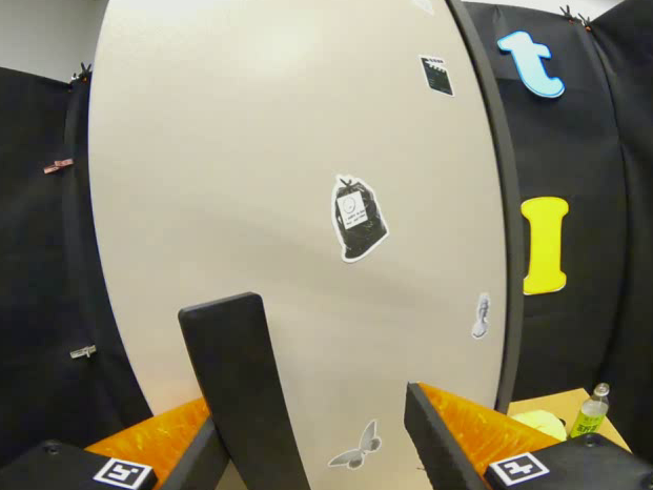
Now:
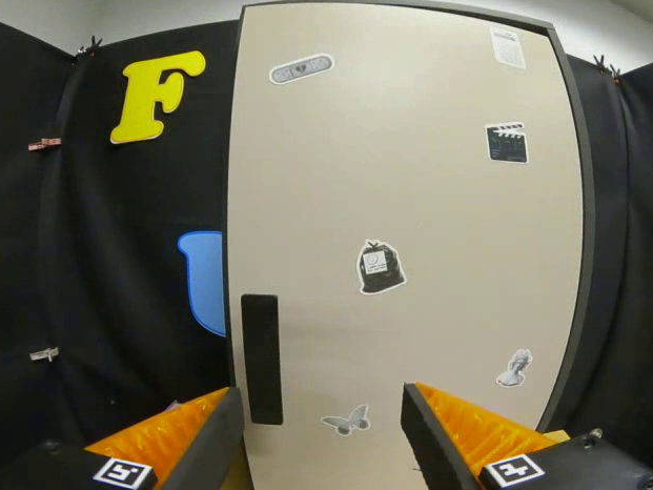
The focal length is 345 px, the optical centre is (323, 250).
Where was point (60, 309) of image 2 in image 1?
[93, 310]
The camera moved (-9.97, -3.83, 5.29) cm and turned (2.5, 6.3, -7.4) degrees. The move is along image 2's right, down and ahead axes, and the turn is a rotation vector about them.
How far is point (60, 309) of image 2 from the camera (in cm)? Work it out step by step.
Match in image 1: (93, 310)
Lens distortion: too large to triangulate
Estimated depth ≈ 74.7 cm
